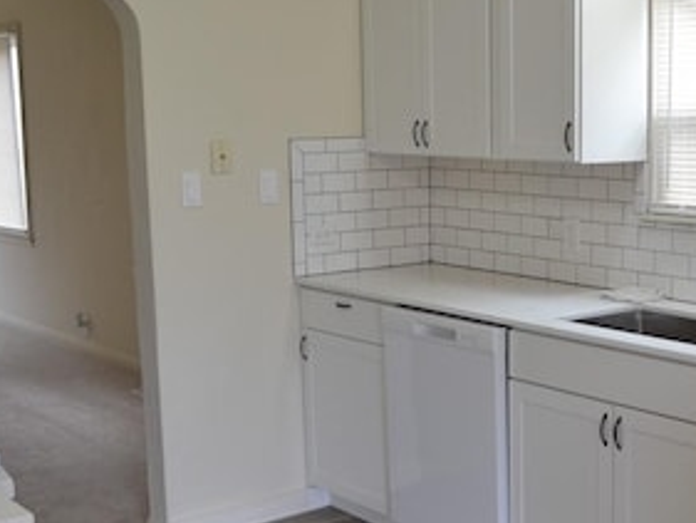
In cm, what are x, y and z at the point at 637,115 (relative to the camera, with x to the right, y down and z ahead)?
(93, -47, 388)

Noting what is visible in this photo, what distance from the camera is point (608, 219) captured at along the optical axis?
413cm

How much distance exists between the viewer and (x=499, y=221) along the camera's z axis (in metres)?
4.62

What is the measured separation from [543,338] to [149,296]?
1.47 m

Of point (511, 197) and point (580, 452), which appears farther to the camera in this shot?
point (511, 197)

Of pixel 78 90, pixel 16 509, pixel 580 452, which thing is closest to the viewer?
pixel 16 509

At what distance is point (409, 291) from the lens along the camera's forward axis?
4.21 metres

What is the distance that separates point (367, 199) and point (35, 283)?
4245 mm

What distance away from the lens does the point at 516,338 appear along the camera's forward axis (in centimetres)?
365

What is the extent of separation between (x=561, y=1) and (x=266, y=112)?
1204 mm

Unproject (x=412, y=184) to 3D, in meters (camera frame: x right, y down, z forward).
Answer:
(0.26, -0.30, 4.87)

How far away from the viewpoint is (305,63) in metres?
4.54

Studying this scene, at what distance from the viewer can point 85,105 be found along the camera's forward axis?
7.48 m

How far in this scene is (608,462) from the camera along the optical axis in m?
3.38

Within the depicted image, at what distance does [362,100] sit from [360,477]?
140 cm

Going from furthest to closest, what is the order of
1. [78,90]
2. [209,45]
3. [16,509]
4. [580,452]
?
[78,90] > [209,45] > [580,452] > [16,509]

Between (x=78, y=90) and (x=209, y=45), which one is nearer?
(x=209, y=45)

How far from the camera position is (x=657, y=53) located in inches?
153

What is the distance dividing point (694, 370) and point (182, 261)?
196 cm

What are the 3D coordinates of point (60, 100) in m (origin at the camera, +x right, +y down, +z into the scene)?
(-1.71, -0.97, 7.77)

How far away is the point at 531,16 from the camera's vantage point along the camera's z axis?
3.90 m

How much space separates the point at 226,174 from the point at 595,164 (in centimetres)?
129

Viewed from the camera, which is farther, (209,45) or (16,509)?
(209,45)
